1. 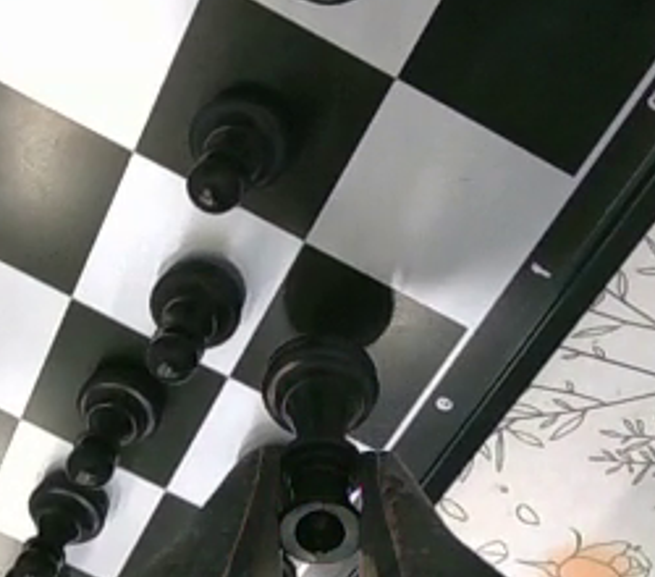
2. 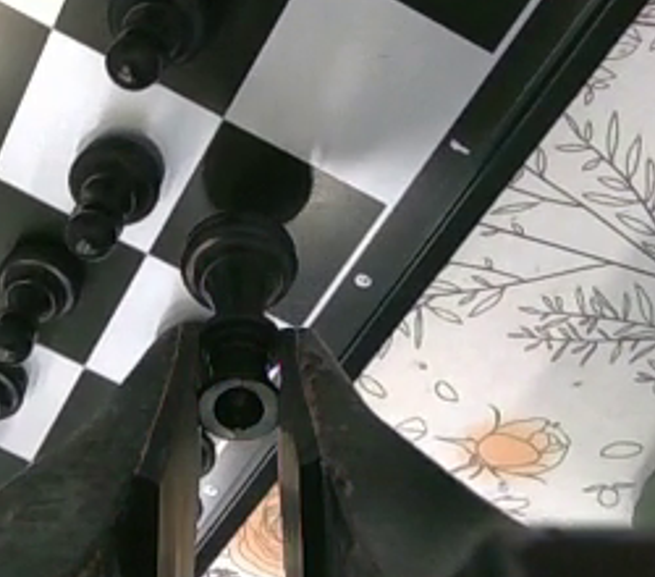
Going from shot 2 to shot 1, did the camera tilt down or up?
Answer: up
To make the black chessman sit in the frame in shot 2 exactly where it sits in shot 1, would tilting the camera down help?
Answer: no
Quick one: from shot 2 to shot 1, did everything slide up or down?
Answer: down
